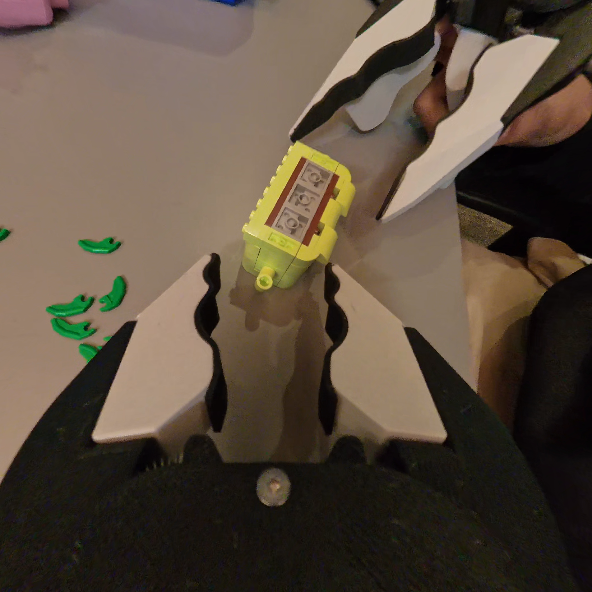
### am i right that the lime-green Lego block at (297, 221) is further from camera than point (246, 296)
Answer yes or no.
no

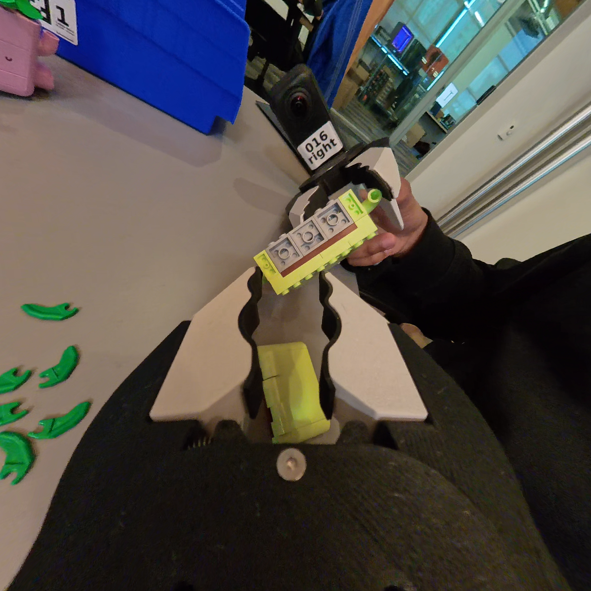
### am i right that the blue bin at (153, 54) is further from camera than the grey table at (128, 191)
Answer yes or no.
yes

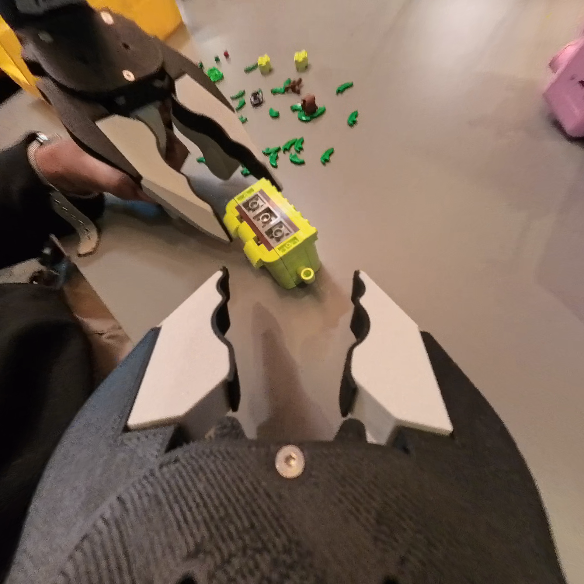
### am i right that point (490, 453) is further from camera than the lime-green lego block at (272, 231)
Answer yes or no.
no

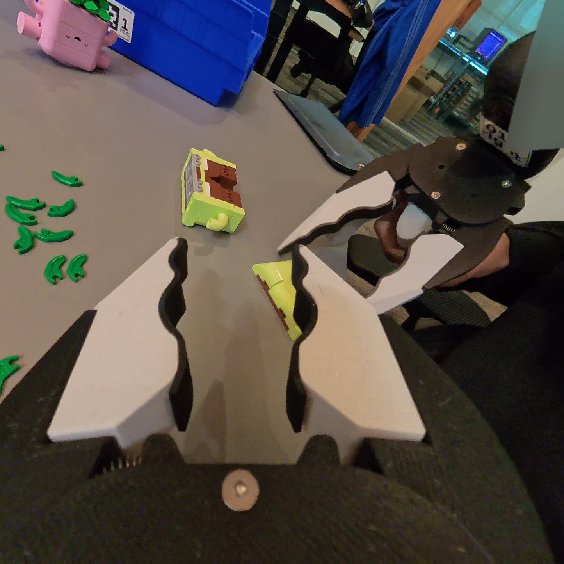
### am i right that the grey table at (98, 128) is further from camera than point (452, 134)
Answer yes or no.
no

